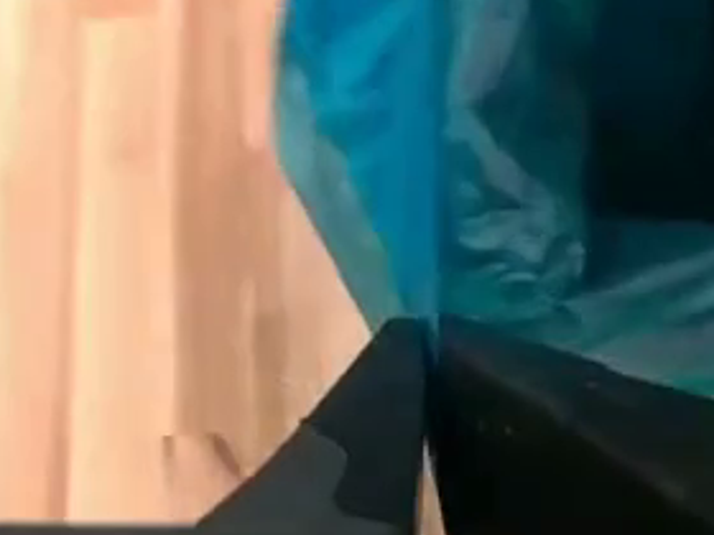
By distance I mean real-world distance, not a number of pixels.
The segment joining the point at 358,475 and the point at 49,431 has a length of 34.6 cm.
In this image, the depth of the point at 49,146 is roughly 40.4 cm.
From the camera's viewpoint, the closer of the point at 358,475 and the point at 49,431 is the point at 358,475.
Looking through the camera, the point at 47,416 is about 37.8 cm away.
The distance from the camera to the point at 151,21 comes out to 40.5 cm.
